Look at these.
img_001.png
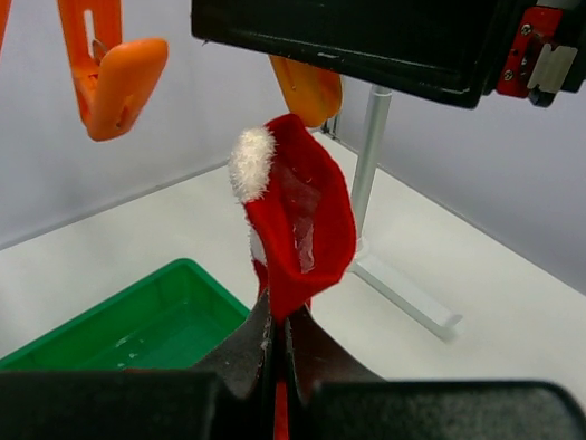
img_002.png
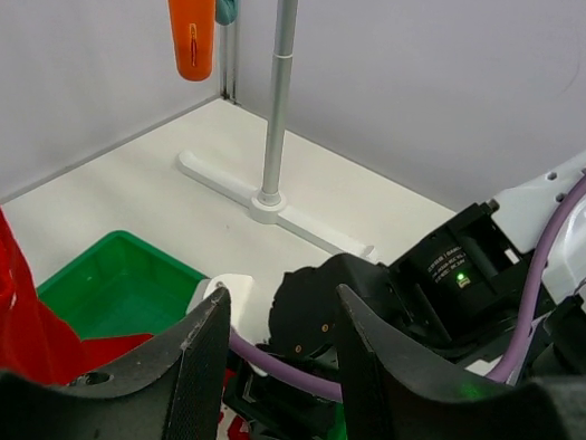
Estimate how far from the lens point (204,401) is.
9.9 centimetres
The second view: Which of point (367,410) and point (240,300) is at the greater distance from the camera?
point (240,300)
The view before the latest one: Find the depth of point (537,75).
9.8 centimetres
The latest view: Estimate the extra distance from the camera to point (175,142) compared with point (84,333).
31.0 centimetres
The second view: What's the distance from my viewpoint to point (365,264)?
26.7 centimetres
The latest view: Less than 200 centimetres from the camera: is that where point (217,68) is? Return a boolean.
true
